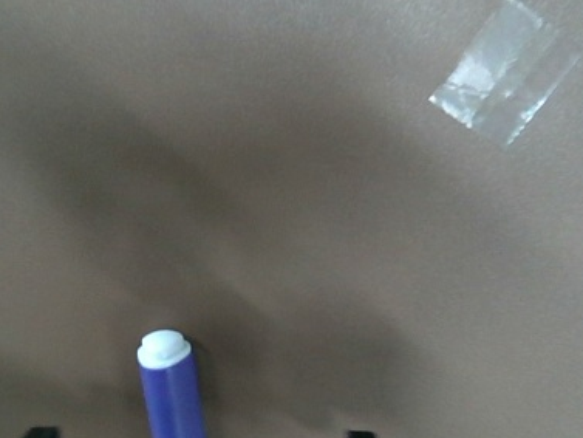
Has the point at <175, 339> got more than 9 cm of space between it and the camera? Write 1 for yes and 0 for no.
1
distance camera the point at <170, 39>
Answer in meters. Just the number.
0.142
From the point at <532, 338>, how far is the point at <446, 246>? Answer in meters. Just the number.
0.036
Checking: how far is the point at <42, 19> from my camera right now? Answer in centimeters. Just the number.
14.0
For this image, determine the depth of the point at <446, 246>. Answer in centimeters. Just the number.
15.9
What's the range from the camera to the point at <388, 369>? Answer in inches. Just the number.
6.7
